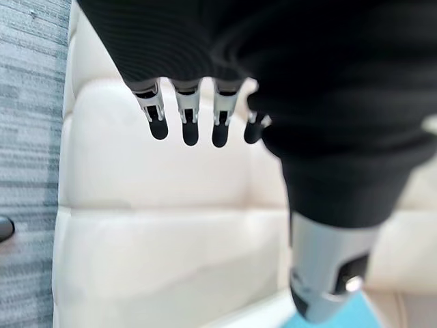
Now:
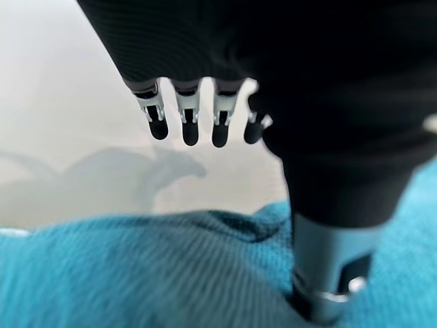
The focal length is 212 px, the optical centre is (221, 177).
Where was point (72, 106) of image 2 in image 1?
[165, 299]
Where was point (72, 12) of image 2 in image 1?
[161, 254]
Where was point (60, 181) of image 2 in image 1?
out of view
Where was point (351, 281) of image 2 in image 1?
on the gripper
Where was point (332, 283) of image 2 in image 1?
on the gripper
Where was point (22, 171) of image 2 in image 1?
out of view
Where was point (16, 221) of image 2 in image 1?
out of view
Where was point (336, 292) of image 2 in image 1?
on the gripper
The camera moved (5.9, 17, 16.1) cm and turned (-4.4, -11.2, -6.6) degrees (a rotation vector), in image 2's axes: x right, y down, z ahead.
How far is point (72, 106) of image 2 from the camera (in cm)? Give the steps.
Match in image 1: (165, 299)
Lens distortion: small
Corrected for the turn = (165, 299) rotated by (4.4, 11.2, 6.6) degrees = (197, 270)
Parallax in y = 270 - 106 = 164 px
Pixels from centre = 270 - 177 = 93 px
Depth = (focal length · move down - pixels from centre · move ahead) / parallax = (212 · 17 - 93 · 16.1) / 164 = (3604 - 1497.3) / 164 = 2106.7 / 164 = 12.8 cm
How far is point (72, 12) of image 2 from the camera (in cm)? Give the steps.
Match in image 1: (161, 254)
Lens distortion: small
Corrected for the turn = (161, 254) rotated by (4.4, 11.2, 6.6) degrees = (198, 229)
Parallax in y = 229 - 12 = 217 px
Pixels from centre = 229 - 177 = 52 px
Depth = (focal length · move down - pixels from centre · move ahead) / parallax = (212 · 17 - 52 · 16.1) / 217 = (3604 - 837.2) / 217 = 2766.8 / 217 = 12.8 cm
